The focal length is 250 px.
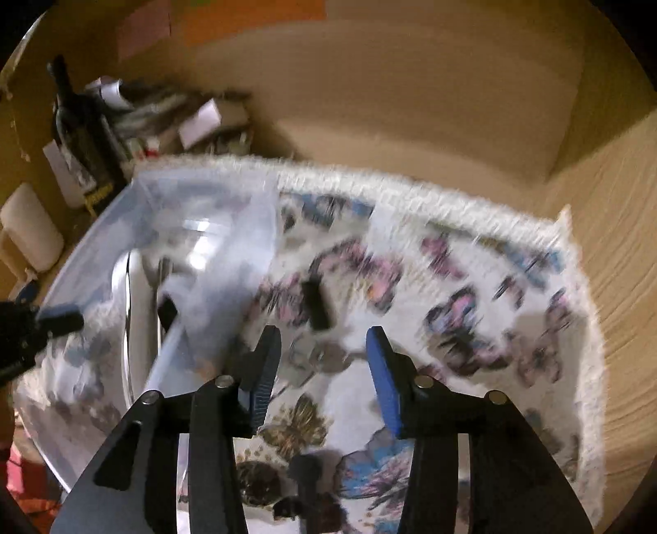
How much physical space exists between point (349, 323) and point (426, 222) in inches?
5.43

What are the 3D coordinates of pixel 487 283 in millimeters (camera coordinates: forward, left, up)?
(198, -153, -10)

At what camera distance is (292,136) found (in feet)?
1.048

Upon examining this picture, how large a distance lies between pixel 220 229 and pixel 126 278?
0.366 ft

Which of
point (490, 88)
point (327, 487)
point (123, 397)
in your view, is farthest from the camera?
point (490, 88)

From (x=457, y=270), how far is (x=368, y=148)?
0.198 meters

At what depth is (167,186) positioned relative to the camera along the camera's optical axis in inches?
7.91

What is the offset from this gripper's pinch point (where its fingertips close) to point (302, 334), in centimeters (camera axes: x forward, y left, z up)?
(5.1, 1.5, -0.8)

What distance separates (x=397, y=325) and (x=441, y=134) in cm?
24.3

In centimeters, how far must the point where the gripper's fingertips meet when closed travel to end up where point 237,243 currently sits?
8.4

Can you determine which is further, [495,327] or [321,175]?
[321,175]

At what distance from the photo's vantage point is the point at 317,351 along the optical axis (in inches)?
6.77

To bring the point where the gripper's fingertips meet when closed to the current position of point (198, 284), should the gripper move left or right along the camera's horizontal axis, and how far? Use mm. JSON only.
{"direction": "left", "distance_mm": 65}

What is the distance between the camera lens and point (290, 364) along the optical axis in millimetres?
166

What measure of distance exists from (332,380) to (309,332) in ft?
0.131

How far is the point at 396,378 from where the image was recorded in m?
0.079

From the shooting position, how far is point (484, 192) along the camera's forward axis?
29.0 cm

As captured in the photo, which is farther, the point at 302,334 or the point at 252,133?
the point at 252,133

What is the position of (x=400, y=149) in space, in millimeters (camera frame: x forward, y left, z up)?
(292, -102, 160)

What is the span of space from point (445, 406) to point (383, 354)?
34 mm

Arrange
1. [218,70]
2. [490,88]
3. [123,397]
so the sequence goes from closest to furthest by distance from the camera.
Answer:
[123,397]
[490,88]
[218,70]

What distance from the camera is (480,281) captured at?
200 mm

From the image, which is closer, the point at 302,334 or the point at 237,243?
the point at 237,243

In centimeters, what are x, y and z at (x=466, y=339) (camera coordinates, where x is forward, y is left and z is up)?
(17.0, -11.3, -5.2)

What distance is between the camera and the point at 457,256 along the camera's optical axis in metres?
0.218

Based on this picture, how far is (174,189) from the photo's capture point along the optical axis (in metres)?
0.203

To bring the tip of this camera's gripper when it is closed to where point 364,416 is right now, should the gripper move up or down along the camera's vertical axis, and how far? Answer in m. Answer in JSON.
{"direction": "down", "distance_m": 0.056}
